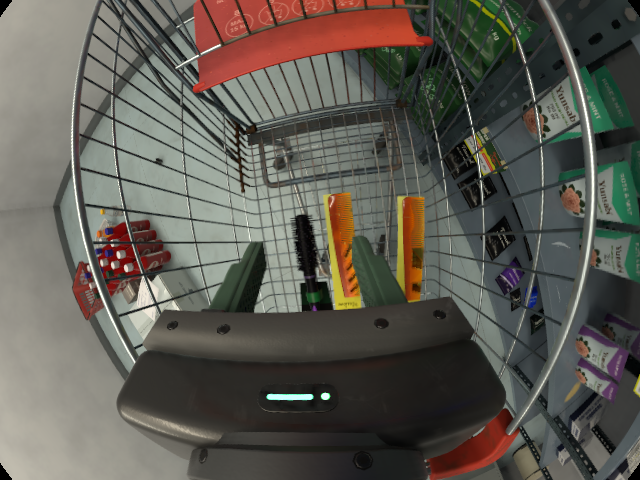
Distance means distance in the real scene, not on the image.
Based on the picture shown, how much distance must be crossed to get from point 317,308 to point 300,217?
181 mm

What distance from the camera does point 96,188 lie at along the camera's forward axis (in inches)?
45.55

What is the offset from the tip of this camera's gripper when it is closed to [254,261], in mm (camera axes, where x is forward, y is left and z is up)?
(-30, 30, -5)

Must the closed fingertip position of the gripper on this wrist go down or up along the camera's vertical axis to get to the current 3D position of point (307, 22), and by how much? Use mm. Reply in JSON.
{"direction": "up", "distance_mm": 251}

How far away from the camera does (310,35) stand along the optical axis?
19.0 cm

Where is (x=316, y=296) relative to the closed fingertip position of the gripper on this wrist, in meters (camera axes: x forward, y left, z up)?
(0.279, -0.001, -0.100)

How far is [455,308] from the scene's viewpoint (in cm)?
7.0

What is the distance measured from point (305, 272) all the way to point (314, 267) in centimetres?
1.9

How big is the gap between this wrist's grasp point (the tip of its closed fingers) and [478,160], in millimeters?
224

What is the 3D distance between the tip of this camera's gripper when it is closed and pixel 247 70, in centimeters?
22.2

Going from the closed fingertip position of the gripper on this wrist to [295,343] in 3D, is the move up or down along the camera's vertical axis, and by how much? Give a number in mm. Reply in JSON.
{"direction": "down", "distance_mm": 22}

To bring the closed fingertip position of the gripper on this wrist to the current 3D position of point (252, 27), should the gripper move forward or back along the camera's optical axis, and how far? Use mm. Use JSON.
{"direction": "forward", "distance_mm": 25}

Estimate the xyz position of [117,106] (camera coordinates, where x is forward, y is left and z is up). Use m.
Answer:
(1.046, 1.460, 0.963)

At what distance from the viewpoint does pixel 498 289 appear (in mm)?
770

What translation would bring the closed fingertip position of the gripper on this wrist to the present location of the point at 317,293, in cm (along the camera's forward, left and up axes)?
(27.9, -0.3, -9.5)

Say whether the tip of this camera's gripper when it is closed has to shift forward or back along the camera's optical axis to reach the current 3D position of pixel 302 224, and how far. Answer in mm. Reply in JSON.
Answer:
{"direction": "forward", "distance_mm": 255}

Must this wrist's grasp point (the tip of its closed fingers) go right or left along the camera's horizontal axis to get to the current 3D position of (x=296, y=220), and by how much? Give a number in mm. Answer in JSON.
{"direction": "left", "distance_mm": 34}

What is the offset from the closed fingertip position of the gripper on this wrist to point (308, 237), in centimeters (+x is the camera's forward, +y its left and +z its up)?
(26.1, 1.3, 1.2)

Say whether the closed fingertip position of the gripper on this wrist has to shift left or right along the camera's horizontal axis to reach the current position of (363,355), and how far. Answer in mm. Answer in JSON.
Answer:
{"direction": "right", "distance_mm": 20}
